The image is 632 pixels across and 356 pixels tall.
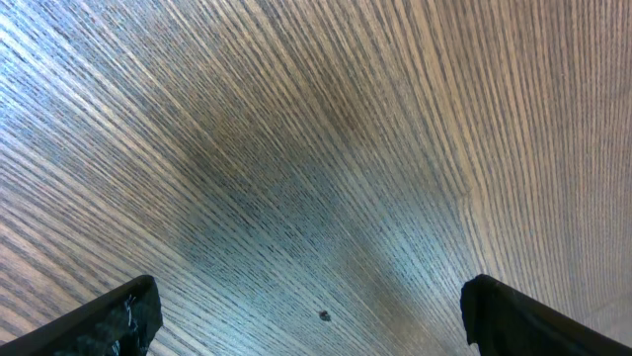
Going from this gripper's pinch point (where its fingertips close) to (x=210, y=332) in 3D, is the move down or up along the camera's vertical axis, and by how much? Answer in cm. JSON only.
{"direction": "down", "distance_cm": 2.9}

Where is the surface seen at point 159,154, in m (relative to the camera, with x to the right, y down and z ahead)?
(-0.046, -0.007, 0.093)

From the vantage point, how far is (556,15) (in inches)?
4.21

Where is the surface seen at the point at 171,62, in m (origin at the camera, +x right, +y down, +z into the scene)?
(-0.038, -0.030, 0.083)

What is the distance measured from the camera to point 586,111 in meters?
0.13

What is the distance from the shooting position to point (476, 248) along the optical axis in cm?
15.1

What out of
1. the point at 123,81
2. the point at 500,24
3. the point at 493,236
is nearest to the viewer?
the point at 123,81

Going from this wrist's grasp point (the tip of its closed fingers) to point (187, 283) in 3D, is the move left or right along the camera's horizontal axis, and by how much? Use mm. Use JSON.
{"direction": "left", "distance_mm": 46}

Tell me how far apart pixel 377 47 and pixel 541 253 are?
5.76 inches

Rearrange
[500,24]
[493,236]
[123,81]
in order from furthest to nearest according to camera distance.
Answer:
[493,236] > [500,24] > [123,81]

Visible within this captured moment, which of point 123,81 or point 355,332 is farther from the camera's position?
point 355,332

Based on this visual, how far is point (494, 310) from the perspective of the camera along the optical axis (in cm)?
8.4

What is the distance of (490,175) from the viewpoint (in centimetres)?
13.2

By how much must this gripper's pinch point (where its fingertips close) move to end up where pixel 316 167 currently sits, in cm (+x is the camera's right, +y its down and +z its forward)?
(0.1, -3.8, 1.4)

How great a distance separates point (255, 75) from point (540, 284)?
0.635 feet

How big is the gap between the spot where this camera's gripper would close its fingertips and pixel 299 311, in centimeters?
4.9

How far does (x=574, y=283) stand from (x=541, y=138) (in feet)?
0.39

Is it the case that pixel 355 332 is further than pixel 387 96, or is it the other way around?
pixel 355 332

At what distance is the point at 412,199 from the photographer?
12.6 cm

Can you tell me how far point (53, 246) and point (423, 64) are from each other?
0.13 metres

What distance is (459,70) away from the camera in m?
0.11

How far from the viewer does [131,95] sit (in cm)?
8.4

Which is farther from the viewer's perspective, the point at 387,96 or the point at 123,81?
the point at 387,96

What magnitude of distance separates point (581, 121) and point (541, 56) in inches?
1.59

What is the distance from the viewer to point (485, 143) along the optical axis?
4.88 inches

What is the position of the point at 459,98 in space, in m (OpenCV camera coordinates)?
(0.050, -0.028, 0.112)

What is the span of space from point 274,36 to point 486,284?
3.54 inches
